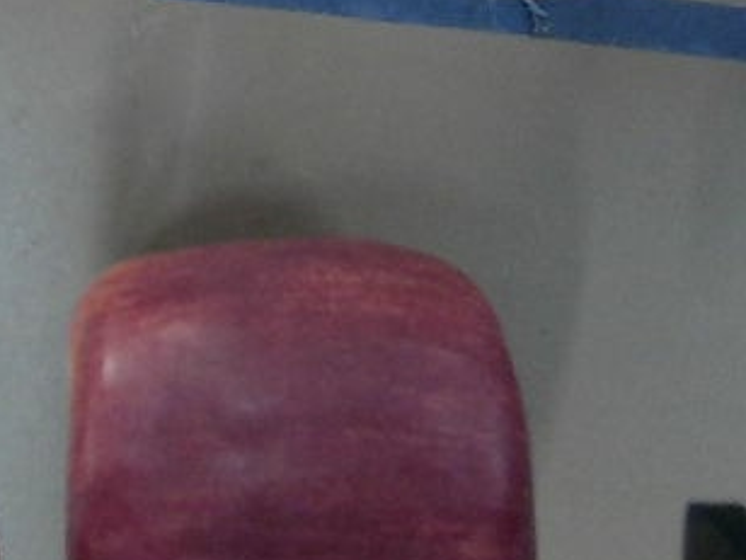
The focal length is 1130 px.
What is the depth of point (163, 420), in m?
0.143
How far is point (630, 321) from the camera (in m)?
0.214
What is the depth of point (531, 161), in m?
0.208
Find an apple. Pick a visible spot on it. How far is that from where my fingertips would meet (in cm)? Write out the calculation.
Where the fingertips would meet: at (332, 534), depth ≈ 16.0 cm
Apple: at (301, 522), depth ≈ 14.1 cm
Ahead = object depth − fingertip depth = 14.1 − 16.0 = -1.9 cm
Right of the fingertips ≈ -0.5 cm
Down from the fingertips ≈ -0.8 cm
Distance = √(ahead² + right² + down²) = √((-1.9)² + (-0.5)² + (-0.8)²) = 2.1 cm
